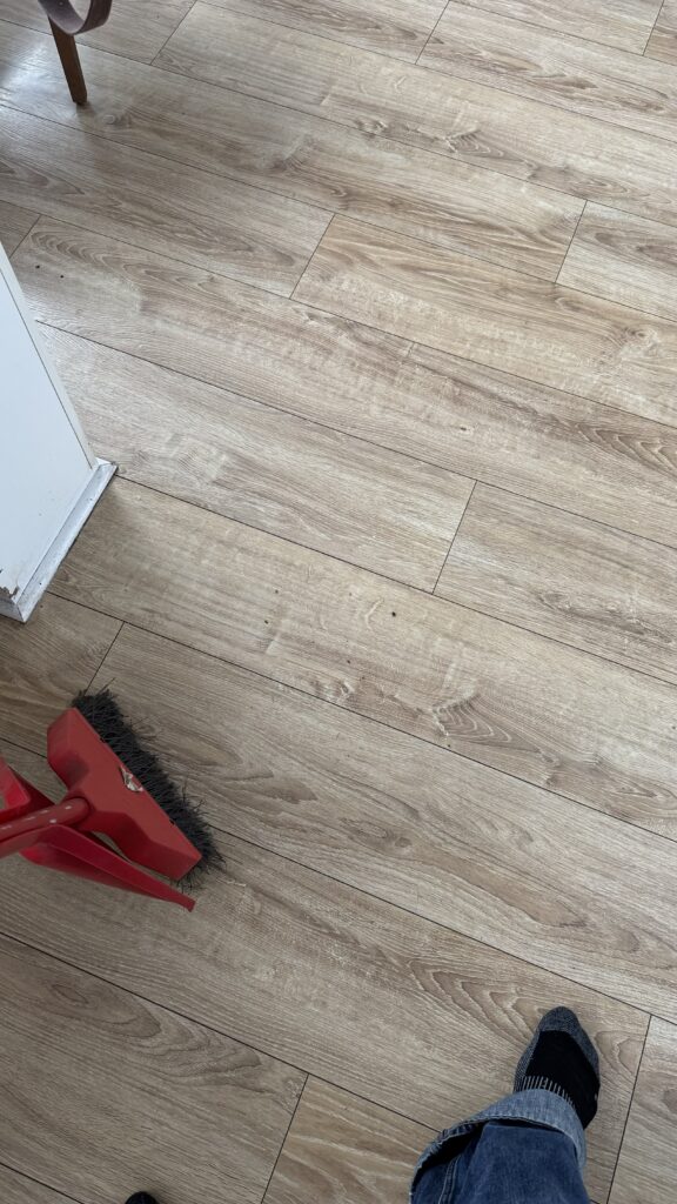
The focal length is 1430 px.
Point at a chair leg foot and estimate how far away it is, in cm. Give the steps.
Position in the image: (69, 64)
Opposite edges: (51, 20), (84, 104)
Size in pixels = sqrt((84 - 51)**2 + (104 - 20)**2) = 90 px
True size ~ 14.7 cm
Distance = focal length * true size / size in pixels = 1430 * 14.7 / 90 = 233.6 cm
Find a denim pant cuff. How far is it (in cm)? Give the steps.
Position in the image: (515, 1111)
Opposite edges: (424, 1151), (575, 1111)
Size in pixels = sqrt((575 - 424)**2 + (1151 - 1111)**2) = 156 px
True size ~ 18.3 cm
Distance = focal length * true size / size in pixels = 1430 * 18.3 / 156 = 167.8 cm
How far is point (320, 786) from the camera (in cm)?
194.7
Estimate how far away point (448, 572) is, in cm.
208.2
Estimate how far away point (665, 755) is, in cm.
198.0
